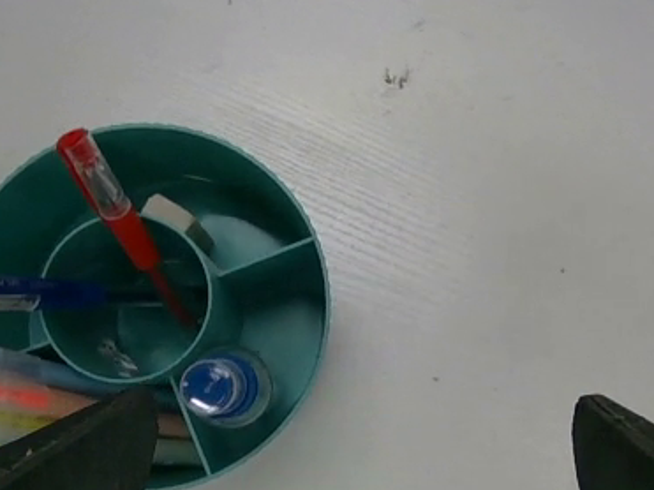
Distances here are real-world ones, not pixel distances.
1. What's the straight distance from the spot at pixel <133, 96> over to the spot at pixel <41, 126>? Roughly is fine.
5 centimetres
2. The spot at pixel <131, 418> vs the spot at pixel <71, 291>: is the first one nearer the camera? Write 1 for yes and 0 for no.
1
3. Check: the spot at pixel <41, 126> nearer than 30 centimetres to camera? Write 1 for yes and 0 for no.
0
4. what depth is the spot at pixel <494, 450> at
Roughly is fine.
36 centimetres
